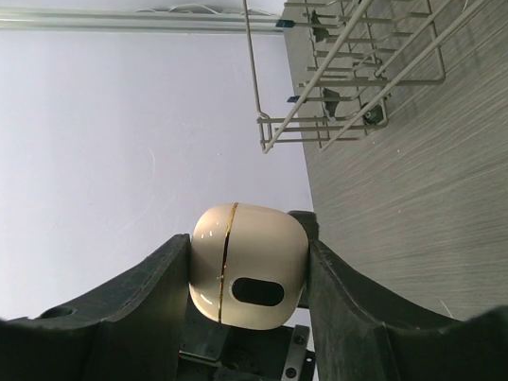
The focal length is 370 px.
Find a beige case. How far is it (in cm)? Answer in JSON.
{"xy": [250, 250], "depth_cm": 13.0}
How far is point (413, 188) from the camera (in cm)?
41.8
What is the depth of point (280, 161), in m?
0.80
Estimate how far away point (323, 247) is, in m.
0.13
